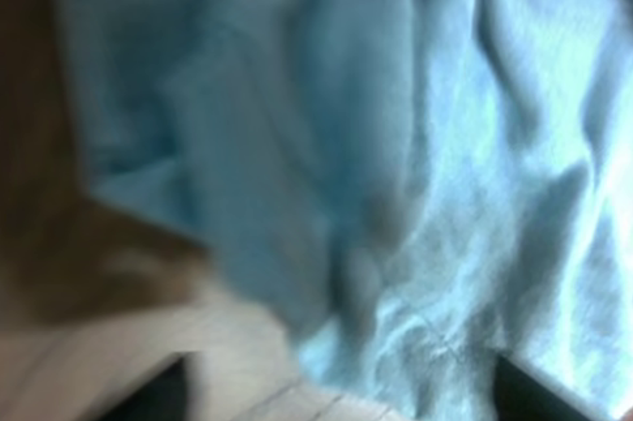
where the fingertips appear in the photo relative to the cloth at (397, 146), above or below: below
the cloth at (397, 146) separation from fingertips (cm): 6.4
